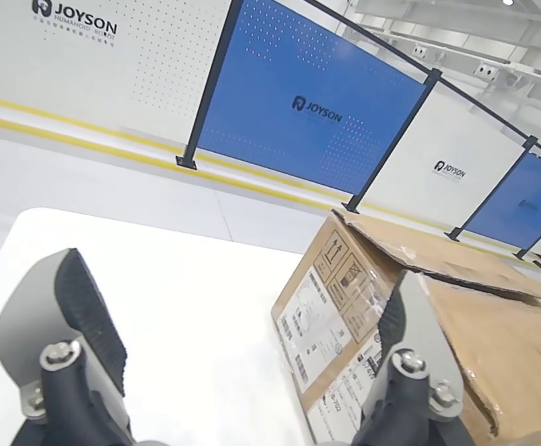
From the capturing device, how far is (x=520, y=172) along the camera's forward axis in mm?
3191

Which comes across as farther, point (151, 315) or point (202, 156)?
point (202, 156)

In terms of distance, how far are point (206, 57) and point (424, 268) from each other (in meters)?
2.003

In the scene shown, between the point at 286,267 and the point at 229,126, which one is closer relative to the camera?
the point at 286,267

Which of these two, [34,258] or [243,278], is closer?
[34,258]

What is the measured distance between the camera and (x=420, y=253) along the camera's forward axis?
10.91 inches

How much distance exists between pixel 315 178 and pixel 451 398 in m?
2.577

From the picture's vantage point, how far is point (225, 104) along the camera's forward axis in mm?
2103

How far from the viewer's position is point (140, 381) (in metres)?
0.271

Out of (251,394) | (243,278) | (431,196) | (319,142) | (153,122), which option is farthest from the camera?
(431,196)

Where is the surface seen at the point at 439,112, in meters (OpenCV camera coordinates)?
(1.247, -0.813, 2.542)

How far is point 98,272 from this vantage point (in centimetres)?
35.4

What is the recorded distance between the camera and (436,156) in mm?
2789

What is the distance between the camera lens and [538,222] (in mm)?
3780

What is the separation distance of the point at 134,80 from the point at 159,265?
72.15 inches

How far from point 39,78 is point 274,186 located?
160.1 centimetres

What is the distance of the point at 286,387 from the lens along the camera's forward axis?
0.337 metres

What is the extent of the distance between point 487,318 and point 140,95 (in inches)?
83.23

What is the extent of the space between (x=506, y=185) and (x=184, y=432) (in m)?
3.834

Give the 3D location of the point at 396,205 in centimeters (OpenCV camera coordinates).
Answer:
(113.3, -15.2, 302.4)

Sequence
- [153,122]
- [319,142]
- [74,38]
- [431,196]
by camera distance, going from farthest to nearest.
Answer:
[431,196] > [319,142] > [153,122] > [74,38]

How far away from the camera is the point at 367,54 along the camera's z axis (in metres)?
2.148

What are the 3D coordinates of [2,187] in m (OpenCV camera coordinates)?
(-1.130, -0.159, 1.256)
